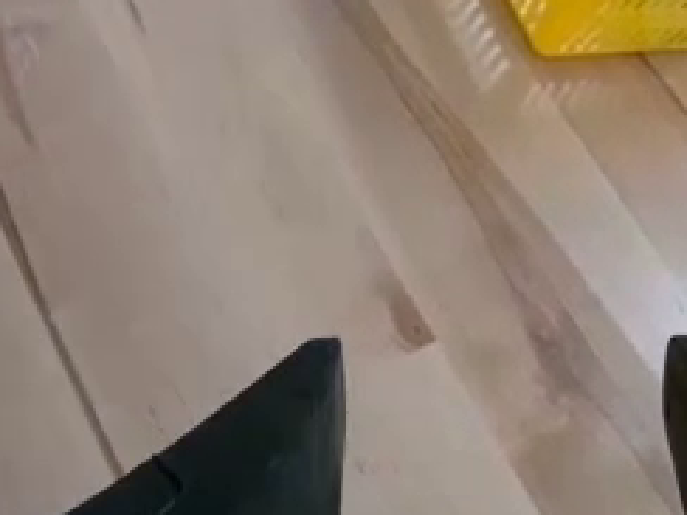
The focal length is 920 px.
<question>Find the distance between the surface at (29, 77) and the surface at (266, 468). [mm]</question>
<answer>197 millimetres.</answer>
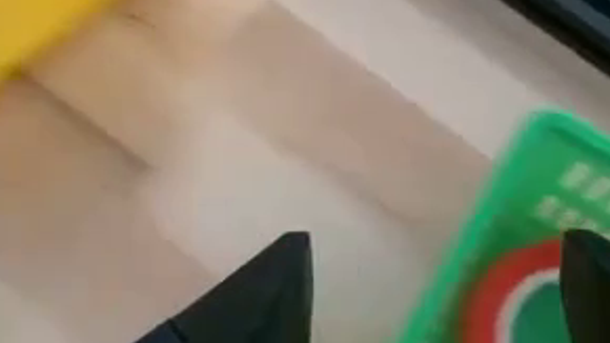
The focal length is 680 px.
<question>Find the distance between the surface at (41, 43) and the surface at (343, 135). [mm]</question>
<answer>110 millimetres.</answer>
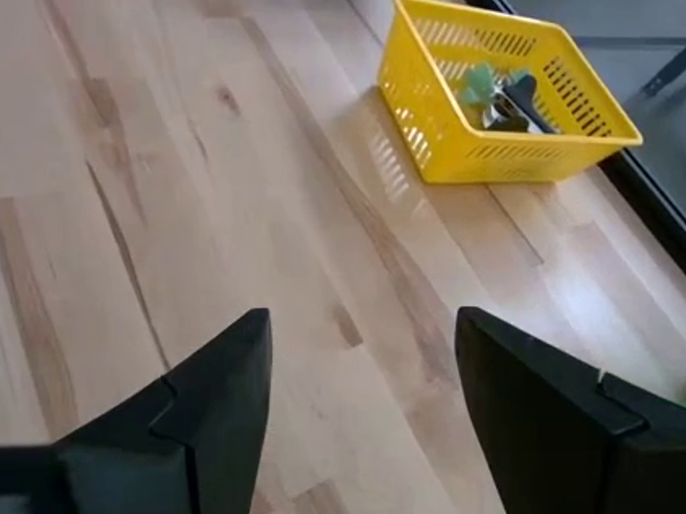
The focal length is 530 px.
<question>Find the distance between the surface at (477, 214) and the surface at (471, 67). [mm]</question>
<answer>121 millimetres.</answer>
